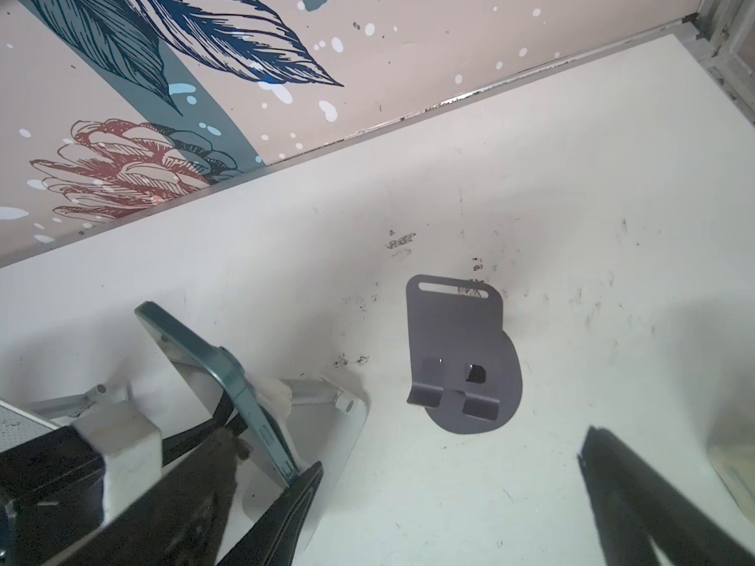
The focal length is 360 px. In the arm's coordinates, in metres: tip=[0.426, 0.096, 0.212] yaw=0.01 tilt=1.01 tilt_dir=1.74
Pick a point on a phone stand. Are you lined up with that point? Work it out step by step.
Phone stand: pixel (341, 453)
Going straight down, the gripper lands at: (477, 460)
Gap right in the image ≈ -0.105 m
Gap up in the image ≈ 0.003 m
Image right, in the arm's axes = (cos(yaw), sin(yaw)) = (cos(0.01), sin(0.01)) = (1.000, 0.010)
Image up, in the arm's axes = (-sin(yaw), cos(yaw)) = (-0.010, 1.000)
Move = gap right × image right + gap up × image up = -0.105 × (1.000, 0.010) + 0.003 × (-0.010, 1.000) = (-0.105, 0.002) m
Goal = tip + move = (0.426, 0.096) + (-0.105, 0.002) = (0.321, 0.098) m
Length of the move = √((-0.105)² + 0.002²) = 0.105 m
Lined up (within 0.02 m)? 0.105 ≥ 0.02, so no
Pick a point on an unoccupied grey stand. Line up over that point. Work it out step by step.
Unoccupied grey stand: pixel (455, 337)
Going straight down, the gripper lands at: (477, 460)
Gap right in the image ≈ 0.000 m
Gap up in the image ≈ 0.060 m
Image right, in the arm's axes = (cos(yaw), sin(yaw)) = (cos(0.01), sin(0.01)) = (1.000, 0.010)
Image up, in the arm's axes = (-sin(yaw), cos(yaw)) = (-0.010, 1.000)
Move = gap right × image right + gap up × image up = 0.000 × (1.000, 0.010) + 0.060 × (-0.010, 1.000) = (-0.001, 0.060) m
Goal = tip + move = (0.426, 0.096) + (-0.001, 0.060) = (0.425, 0.156) m
Length of the move = √((-0.001)² + 0.060²) = 0.060 m
Lined up to begin with (within 0.02 m)? 0.060 ≥ 0.02, so no
